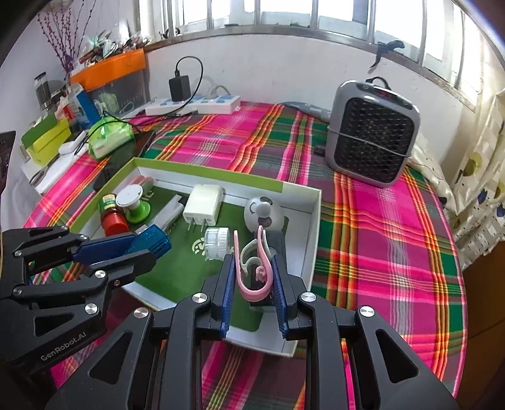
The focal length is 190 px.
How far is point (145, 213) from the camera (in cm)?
19.6
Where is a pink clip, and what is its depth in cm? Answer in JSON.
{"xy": [264, 271], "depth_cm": 11.0}
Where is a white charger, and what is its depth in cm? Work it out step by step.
Position in the image: (205, 198)
Endpoints: (186, 203), (219, 211)
Span in pixels = sqrt((219 - 186)^2 + (211 - 203)^2) = 34 px
Real span ≈ 3.4 cm
Depth = focal length * real span / span in pixels = 190 * 3.4 / 34 = 19.0 cm
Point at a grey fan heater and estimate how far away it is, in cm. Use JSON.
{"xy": [374, 125], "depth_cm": 17.6}
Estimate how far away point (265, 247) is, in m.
0.121
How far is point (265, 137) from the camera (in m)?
0.316
